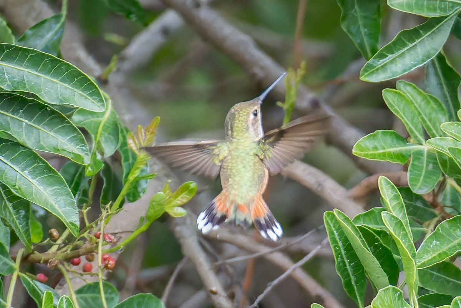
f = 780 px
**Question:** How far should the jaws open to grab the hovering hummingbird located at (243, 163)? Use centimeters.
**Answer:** Width-wise, the hovering hummingbird located at (243, 163) comes in at 8.7 centimeters.

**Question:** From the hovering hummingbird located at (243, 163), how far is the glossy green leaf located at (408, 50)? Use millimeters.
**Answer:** The straight-line distance between the hovering hummingbird located at (243, 163) and the glossy green leaf located at (408, 50) is 104 millimeters.

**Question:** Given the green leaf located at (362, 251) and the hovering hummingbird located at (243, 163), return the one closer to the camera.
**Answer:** In this photo, of the green leaf located at (362, 251) and the hovering hummingbird located at (243, 163), the one closer to the camera is the green leaf.

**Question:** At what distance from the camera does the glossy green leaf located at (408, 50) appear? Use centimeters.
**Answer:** The glossy green leaf located at (408, 50) lies at roughly 39.5 centimeters from the camera.

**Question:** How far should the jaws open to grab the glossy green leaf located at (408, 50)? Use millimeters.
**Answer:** Measured across, the glossy green leaf located at (408, 50) comes to 20 millimeters.

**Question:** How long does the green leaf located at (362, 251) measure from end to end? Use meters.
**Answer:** The estimated length of the green leaf located at (362, 251) is 0.041 meters.

